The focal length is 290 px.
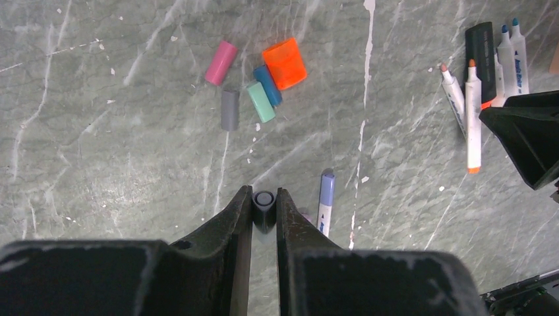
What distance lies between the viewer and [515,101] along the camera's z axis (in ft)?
0.805

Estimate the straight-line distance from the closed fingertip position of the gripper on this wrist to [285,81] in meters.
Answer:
0.103

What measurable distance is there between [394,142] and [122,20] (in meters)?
0.252

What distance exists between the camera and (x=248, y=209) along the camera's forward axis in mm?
111

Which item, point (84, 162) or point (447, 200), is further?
point (447, 200)

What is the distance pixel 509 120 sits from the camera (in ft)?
0.754

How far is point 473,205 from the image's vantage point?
364 millimetres

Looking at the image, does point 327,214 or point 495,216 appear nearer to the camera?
point 327,214

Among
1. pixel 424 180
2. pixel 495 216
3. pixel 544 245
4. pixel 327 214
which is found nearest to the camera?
pixel 327 214

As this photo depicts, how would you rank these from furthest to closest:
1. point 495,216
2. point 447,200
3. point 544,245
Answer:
point 544,245, point 495,216, point 447,200

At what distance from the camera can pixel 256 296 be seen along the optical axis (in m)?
0.310

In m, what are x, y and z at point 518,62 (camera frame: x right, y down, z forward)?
(0.242, -0.099, 0.284)

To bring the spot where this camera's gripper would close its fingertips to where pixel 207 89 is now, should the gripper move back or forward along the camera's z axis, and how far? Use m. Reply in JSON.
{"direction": "forward", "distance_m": 0.065}

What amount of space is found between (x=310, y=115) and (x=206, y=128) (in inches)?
3.47

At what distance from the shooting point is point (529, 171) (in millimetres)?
224

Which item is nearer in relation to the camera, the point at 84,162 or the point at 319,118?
the point at 84,162

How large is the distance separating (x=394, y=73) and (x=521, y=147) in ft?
0.392

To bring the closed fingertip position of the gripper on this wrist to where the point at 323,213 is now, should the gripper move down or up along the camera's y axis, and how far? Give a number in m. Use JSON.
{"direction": "down", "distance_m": 0.036}

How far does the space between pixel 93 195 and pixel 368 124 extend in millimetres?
242

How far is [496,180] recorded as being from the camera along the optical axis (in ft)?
1.177

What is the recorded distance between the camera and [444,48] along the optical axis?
26.2cm

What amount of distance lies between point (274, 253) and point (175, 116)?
0.168 m

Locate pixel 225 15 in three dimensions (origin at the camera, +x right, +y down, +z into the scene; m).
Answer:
(-0.037, -0.102, 0.199)

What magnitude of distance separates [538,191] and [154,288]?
52.8 cm

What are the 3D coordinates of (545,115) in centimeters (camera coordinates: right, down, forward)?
(18.6, -3.1, 19.7)

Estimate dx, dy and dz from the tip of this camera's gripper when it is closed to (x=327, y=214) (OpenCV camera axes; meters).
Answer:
(0.054, 0.037, 0.132)

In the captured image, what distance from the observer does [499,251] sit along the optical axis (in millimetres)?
425
